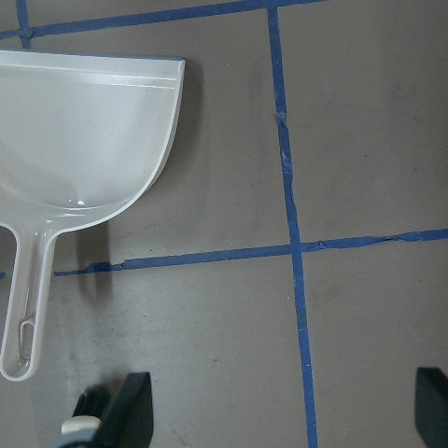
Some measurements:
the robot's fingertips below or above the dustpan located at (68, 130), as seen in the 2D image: below
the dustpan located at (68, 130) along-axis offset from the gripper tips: 28 centimeters
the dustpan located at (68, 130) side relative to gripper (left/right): left
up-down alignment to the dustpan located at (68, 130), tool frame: up 12 centimeters
